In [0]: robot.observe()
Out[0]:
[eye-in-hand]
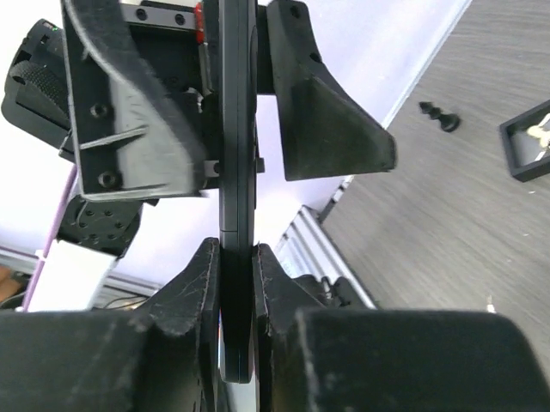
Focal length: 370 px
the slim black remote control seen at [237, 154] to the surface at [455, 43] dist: 22.2 inches
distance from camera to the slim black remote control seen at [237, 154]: 4.7 inches
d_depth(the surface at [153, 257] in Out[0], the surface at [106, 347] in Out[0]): 27.6 inches
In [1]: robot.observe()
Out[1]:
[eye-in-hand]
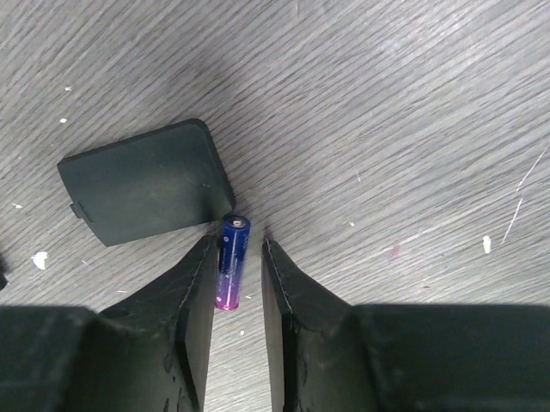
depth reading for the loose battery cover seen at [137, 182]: 5.1 inches
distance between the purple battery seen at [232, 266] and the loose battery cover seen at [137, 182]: 1.9 inches
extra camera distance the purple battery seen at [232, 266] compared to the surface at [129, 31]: 1.4 inches
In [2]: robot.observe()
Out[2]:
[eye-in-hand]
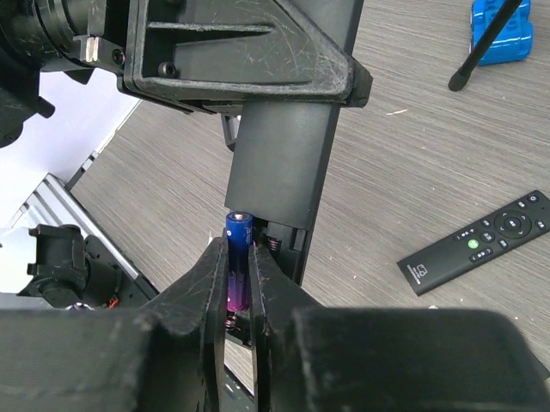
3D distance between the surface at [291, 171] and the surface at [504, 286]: 12.7 inches
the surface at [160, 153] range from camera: 23.8 inches
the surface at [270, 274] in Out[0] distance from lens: 4.1 inches
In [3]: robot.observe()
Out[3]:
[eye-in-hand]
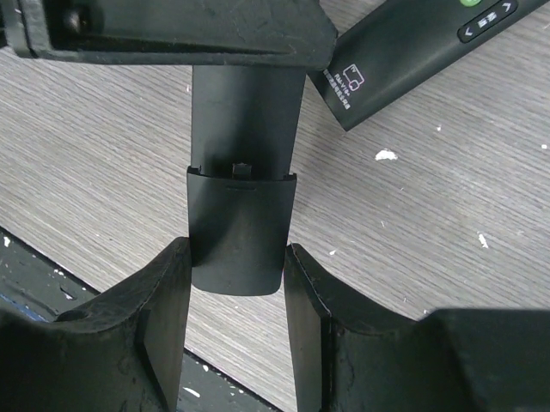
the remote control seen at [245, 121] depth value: 4.8 inches
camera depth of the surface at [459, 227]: 7.8 inches
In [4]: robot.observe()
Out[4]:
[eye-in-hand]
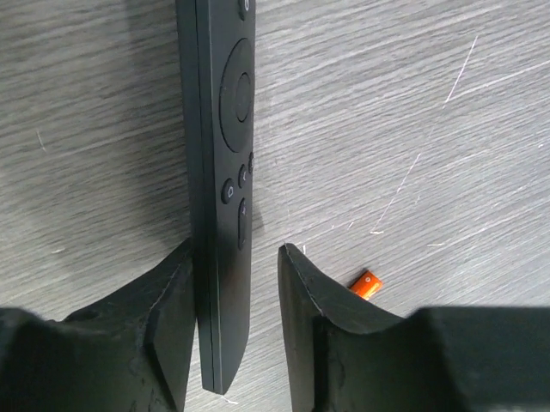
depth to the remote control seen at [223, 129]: 4.2 inches
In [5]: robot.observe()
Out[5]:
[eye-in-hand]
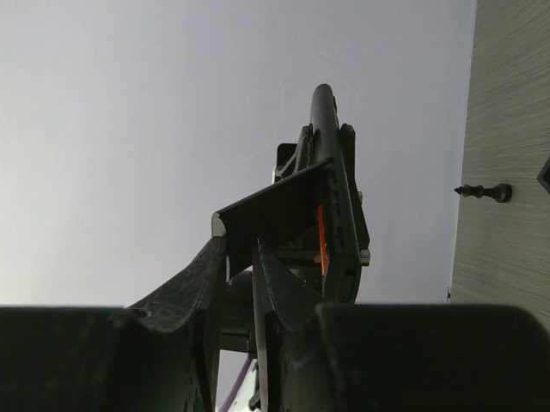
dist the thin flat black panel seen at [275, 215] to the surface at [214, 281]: 2.6 inches
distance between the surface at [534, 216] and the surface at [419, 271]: 11.3 inches
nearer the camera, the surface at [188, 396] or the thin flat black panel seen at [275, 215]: the surface at [188, 396]
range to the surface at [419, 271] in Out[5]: 27.8 inches
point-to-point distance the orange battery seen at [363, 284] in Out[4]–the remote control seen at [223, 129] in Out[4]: 4.9 inches
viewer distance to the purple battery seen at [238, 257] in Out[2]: 5.4 inches
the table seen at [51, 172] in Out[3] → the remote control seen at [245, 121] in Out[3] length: 8.1 inches
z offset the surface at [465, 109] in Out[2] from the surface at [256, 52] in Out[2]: 12.4 inches
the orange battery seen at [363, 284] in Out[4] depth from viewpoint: 7.7 inches
